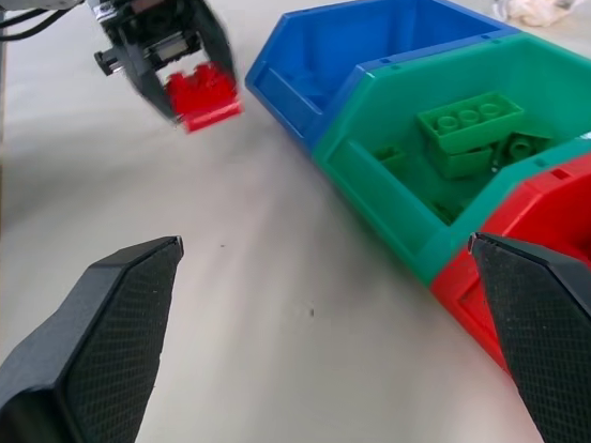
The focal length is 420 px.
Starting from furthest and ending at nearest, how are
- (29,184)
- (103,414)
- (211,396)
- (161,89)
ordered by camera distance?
(29,184) → (161,89) → (211,396) → (103,414)

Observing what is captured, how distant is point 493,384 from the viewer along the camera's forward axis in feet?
0.626

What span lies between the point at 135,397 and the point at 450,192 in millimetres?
246

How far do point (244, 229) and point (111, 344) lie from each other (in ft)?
0.657

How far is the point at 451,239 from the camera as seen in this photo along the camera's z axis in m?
0.196

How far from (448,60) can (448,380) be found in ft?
0.627

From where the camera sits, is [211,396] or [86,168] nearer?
[211,396]

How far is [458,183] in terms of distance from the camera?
0.929 ft

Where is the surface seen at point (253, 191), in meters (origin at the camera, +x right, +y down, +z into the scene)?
(-0.029, -0.021, 0.291)

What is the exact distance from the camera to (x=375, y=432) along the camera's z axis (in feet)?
0.591

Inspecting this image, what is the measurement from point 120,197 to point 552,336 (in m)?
0.277

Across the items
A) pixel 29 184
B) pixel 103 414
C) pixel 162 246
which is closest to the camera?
pixel 103 414

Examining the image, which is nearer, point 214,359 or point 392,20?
point 214,359

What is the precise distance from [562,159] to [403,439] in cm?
14.3

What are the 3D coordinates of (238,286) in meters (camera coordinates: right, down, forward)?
(-0.032, 0.036, 0.237)

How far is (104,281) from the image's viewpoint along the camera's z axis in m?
0.071

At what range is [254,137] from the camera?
0.334 m

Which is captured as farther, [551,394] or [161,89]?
[161,89]

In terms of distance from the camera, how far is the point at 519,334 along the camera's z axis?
8.1cm

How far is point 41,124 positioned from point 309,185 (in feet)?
0.792

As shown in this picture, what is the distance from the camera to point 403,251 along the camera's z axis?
0.701 feet

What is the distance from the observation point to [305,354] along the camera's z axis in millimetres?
208

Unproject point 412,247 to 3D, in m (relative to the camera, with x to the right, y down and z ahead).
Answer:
(0.059, 0.013, 0.212)
